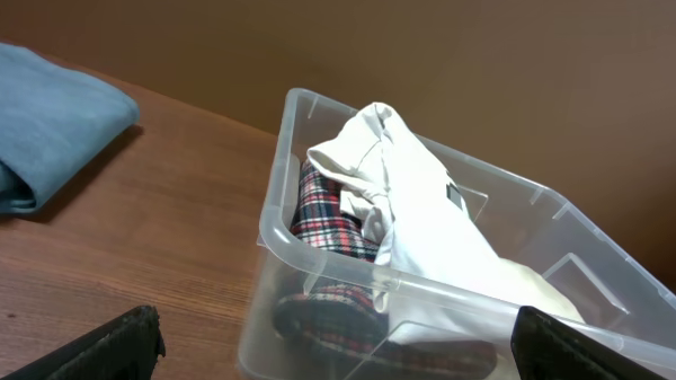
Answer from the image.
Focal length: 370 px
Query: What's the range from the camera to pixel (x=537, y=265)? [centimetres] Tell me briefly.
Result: 47.2 cm or so.
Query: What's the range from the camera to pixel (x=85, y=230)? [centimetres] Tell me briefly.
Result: 29.9 cm or so.
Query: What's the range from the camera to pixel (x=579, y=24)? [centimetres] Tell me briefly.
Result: 54.1 cm or so.
